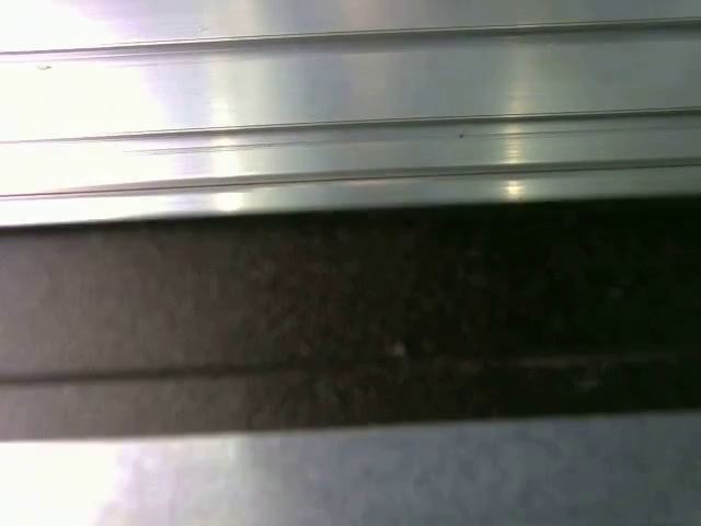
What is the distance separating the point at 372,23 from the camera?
0.582 ft

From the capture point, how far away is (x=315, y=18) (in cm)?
17.8

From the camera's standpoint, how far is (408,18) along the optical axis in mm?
177
